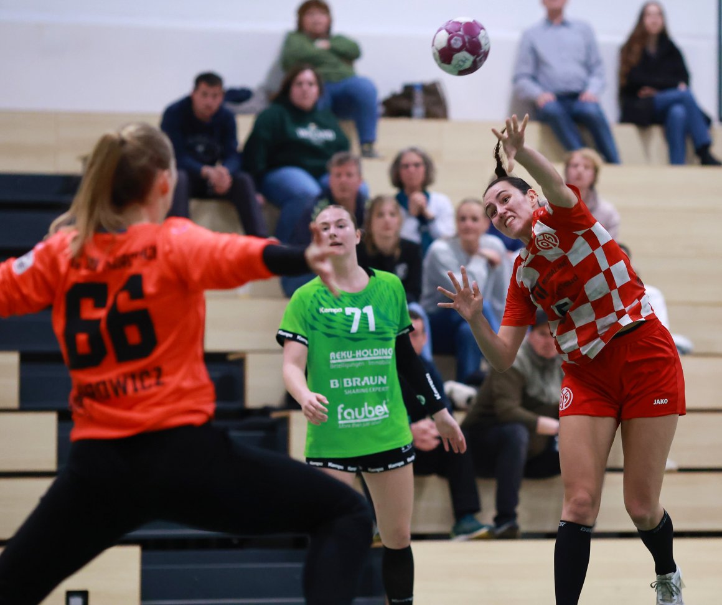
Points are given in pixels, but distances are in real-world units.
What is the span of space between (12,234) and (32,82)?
3.87 m

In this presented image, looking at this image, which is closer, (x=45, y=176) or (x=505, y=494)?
(x=505, y=494)

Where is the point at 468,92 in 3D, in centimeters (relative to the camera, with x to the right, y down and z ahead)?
(102, -199, 1887)

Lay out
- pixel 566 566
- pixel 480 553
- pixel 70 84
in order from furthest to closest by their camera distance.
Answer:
pixel 70 84, pixel 480 553, pixel 566 566

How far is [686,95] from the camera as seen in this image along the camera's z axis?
57.9ft

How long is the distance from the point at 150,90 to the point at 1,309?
40.9 feet

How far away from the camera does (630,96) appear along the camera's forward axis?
722 inches

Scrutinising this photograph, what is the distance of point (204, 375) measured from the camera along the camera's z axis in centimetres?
540

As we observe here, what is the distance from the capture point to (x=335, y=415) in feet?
26.2

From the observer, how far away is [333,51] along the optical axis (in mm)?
16469

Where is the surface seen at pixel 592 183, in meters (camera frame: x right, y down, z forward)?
(1.63, -0.84, 13.98)

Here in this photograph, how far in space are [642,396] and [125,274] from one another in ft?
8.35

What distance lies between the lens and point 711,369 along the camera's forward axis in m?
12.8

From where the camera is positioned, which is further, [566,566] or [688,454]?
[688,454]

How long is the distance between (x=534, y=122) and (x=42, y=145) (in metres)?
4.51

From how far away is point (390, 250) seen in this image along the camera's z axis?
476 inches

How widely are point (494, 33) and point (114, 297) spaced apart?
14121mm

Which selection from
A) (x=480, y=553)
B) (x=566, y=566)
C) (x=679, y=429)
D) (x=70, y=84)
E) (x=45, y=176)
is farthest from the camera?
(x=70, y=84)

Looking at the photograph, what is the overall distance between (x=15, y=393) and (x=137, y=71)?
6736mm

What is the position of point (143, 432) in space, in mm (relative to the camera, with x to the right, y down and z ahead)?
(-557, 332, 5094)

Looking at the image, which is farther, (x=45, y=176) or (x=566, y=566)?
(x=45, y=176)

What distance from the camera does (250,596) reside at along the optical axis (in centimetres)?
981

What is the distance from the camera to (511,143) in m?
6.27
